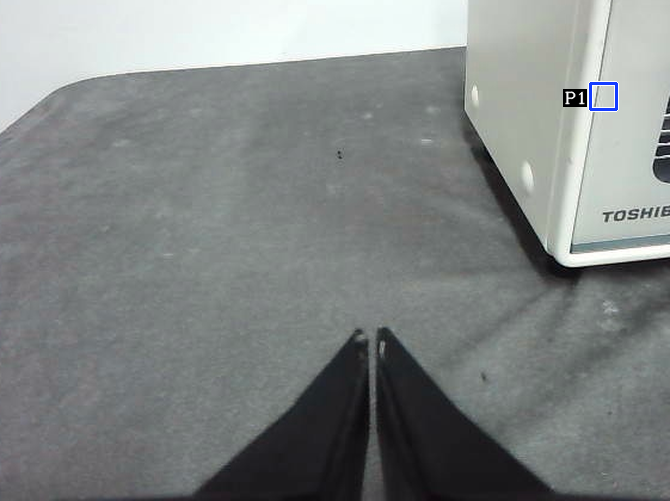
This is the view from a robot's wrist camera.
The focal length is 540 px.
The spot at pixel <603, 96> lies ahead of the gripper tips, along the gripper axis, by 11.6 cm.
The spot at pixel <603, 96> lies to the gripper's right.
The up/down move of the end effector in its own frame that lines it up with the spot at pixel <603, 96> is 3.9 cm up.
